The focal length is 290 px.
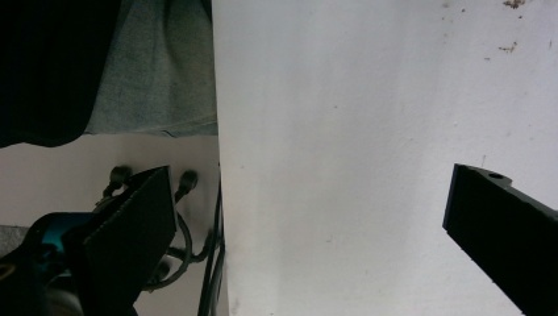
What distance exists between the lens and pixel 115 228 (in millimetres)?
66

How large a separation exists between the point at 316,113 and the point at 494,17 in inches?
6.28

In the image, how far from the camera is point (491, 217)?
7.7cm

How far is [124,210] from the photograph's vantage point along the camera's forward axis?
0.230 ft

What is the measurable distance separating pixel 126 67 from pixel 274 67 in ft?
0.545

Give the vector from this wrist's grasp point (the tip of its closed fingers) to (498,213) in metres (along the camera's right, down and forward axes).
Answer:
(0.049, 0.008, -0.038)

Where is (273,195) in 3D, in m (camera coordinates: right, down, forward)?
(-0.005, 0.035, 0.260)

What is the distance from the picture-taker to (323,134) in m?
0.247

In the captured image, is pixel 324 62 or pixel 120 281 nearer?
pixel 120 281

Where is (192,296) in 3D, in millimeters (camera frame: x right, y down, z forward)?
(-313, 509, 1039)

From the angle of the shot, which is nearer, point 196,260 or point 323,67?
point 323,67

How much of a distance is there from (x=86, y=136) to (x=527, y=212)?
107.1 cm

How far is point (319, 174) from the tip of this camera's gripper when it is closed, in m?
0.146

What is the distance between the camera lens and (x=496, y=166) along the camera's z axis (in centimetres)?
25.6

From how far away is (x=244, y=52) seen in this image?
23.0 cm

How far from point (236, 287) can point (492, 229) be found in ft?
0.834

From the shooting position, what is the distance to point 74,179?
0.931 metres

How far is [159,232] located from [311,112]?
17.8 centimetres

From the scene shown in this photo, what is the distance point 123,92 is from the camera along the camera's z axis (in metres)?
0.304

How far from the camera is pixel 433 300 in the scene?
0.949 ft

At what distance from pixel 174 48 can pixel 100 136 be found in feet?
2.468

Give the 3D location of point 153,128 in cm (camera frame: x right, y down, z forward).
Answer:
(-15.0, -3.5, 34.1)

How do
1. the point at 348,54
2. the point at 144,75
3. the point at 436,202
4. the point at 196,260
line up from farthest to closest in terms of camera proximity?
the point at 196,260 → the point at 144,75 → the point at 436,202 → the point at 348,54

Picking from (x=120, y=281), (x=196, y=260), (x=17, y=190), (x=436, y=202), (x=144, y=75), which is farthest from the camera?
(x=17, y=190)

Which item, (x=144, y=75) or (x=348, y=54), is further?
(x=144, y=75)

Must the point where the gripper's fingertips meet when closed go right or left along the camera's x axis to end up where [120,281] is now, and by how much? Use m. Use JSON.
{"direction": "left", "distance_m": 0.046}

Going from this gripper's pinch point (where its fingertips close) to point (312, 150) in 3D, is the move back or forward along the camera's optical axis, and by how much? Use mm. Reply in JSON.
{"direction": "forward", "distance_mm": 138}
